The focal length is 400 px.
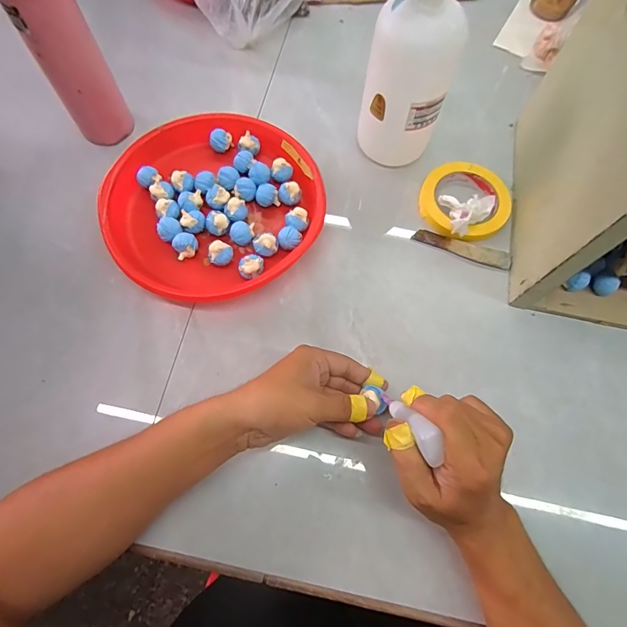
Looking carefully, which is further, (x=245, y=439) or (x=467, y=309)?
(x=467, y=309)

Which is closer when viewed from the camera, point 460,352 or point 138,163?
point 460,352

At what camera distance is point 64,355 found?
0.429 metres

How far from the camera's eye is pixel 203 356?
432 millimetres

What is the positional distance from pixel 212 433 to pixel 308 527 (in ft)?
0.440

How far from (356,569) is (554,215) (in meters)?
0.392

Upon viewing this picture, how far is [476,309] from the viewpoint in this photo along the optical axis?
0.453 metres

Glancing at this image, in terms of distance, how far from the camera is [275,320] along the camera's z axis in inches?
17.69

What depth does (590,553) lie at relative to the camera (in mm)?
374

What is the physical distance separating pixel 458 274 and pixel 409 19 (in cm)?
26.2

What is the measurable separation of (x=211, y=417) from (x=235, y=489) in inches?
3.94

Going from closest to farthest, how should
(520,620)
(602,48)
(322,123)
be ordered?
(520,620)
(602,48)
(322,123)

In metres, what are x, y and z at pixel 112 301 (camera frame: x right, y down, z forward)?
(-0.224, -0.014, 0.446)

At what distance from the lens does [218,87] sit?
0.578m

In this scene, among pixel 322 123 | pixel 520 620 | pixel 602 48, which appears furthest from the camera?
pixel 322 123

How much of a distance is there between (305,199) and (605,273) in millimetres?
352

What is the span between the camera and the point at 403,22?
38.5cm

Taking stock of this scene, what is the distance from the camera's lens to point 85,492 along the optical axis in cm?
31.1

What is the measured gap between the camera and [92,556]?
1.070 feet

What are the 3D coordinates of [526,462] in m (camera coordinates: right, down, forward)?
(0.217, 0.152, 0.407)

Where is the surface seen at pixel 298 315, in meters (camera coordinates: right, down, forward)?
(-0.017, 0.002, 0.453)

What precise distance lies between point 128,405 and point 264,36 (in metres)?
0.555

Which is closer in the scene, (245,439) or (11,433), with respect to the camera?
(245,439)
